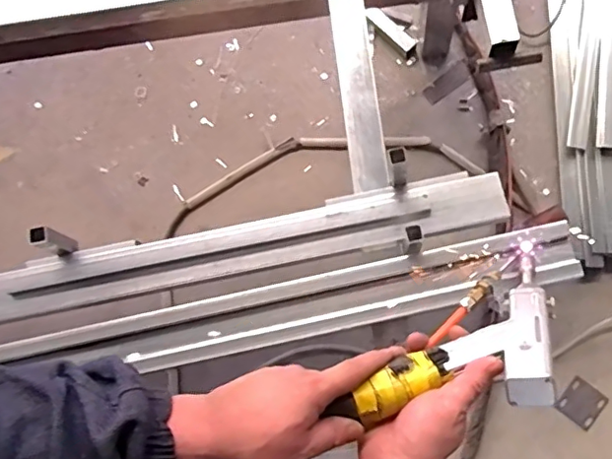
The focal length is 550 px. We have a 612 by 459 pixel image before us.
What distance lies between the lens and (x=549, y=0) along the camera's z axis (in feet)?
5.23

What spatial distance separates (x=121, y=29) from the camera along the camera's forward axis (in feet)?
2.98

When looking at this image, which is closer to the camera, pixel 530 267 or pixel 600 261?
pixel 530 267

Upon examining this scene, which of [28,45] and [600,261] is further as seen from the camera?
[600,261]

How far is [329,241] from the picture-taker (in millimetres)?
694

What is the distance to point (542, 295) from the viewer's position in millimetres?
517

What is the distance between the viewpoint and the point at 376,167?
0.74 meters

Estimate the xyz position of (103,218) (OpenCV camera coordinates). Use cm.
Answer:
(-56.2, -3.0, 162.6)

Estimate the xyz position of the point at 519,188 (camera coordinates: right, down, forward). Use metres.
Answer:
(0.607, -0.116, 1.511)

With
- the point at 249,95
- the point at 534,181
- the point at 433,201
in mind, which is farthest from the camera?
the point at 249,95

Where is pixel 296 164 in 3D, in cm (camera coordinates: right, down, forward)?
(-2.4, -18.2, 158.3)

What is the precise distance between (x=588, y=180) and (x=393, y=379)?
1.22 meters

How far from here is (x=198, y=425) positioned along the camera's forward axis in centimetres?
39.9

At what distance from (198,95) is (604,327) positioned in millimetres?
1321

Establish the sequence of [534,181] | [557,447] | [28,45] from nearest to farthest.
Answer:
[28,45] → [557,447] → [534,181]

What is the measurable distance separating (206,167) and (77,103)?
0.43 m

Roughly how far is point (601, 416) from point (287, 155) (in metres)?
1.10

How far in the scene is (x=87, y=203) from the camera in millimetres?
1643

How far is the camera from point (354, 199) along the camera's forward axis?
2.306ft

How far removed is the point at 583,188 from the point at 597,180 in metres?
0.04

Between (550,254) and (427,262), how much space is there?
15.2cm

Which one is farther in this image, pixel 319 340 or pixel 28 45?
pixel 28 45

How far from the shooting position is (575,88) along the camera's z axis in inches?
59.55
